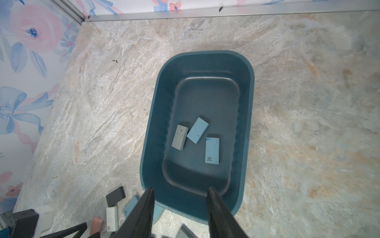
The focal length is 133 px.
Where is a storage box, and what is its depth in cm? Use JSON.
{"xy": [246, 131], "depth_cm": 18.5}
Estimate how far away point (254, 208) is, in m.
0.220
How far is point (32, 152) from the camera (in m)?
0.493
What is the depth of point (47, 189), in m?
0.395
